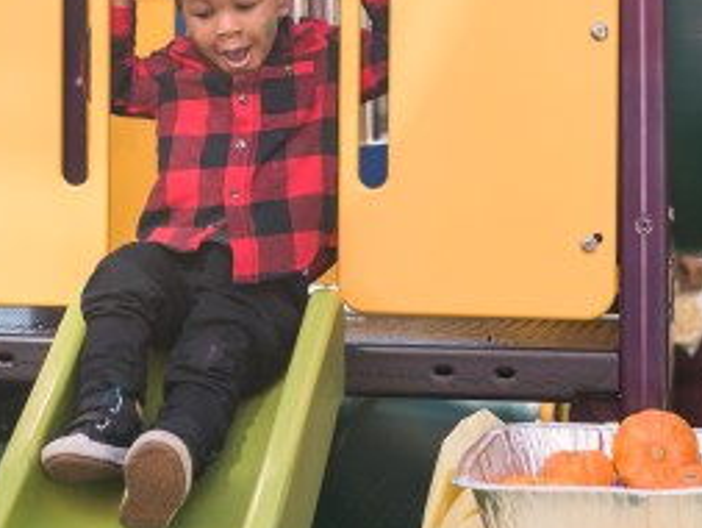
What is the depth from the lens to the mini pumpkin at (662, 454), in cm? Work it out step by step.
Opposite edges: (612, 456), (700, 456)
Actual size across the view ~ 12.9 cm
Size in pixels = 700 - 612 = 88 px
Focal length ~ 1970 px
Depth = focal length * actual size / size in pixels = 1970 * 12.9 / 88 = 288.8 cm
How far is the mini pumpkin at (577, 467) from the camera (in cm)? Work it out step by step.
Opposite edges: (540, 468), (615, 468)
Actual size across the view ~ 11.0 cm
Size in pixels = 615 - 540 = 75 px
Depth = focal length * actual size / size in pixels = 1970 * 11.0 / 75 = 288.9 cm
